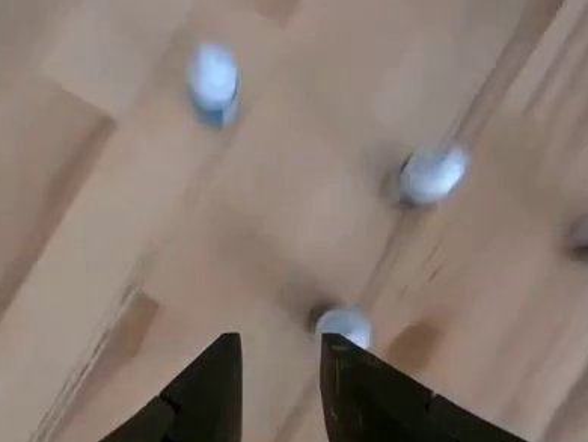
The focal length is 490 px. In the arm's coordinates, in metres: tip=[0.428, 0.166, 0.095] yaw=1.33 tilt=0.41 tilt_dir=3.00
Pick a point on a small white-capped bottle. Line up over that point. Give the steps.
Small white-capped bottle: at (346, 322)
Spot straight below the gripper: (273, 324)
Offset right in the picture ~ 0.024 m
Offset up in the picture ~ 0.004 m
Picture right, in the arm's axes = (cos(yaw), sin(yaw)) = (cos(1.33), sin(1.33)) = (0.238, 0.971)
Picture up, in the arm's axes = (-sin(yaw), cos(yaw)) = (-0.971, 0.238)
Move = offset right * picture right + offset up * picture up = 0.024 * (0.238, 0.971) + 0.004 * (-0.971, 0.238) = (0.002, 0.024) m
New position = tip + move = (0.428, 0.166) + (0.002, 0.024) = (0.430, 0.190) m
Distance to move = sqrt(0.002**2 + 0.024**2) = 0.024 m
Already lined up (within 0.02 m)? 0.024 >= 0.02, so no
